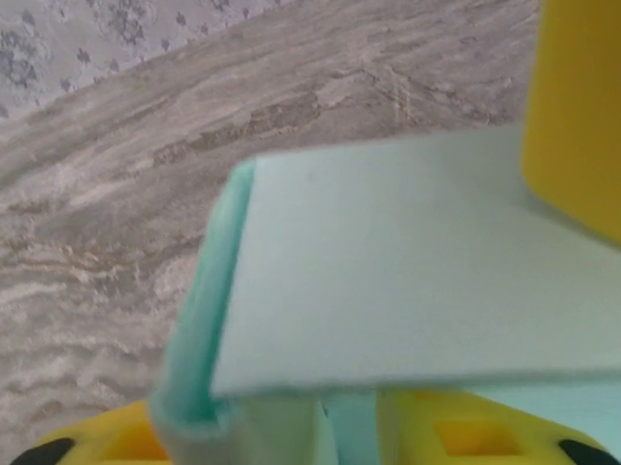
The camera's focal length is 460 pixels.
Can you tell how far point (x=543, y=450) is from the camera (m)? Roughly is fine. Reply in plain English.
Point (x=543, y=450) sits 0.06 m from the camera.
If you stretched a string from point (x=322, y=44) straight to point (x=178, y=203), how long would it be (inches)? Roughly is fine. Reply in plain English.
Straight-line distance, point (x=322, y=44) to point (x=178, y=203): 9 in.
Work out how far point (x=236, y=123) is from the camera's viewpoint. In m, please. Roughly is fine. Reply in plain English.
The distance from the camera to point (x=236, y=123) is 0.31 m.
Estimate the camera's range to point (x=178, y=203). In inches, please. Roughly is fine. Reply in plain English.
The camera sees point (x=178, y=203) at a depth of 10 in.
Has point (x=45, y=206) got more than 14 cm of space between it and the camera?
yes
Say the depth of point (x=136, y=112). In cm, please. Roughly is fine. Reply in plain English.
The depth of point (x=136, y=112) is 35 cm.
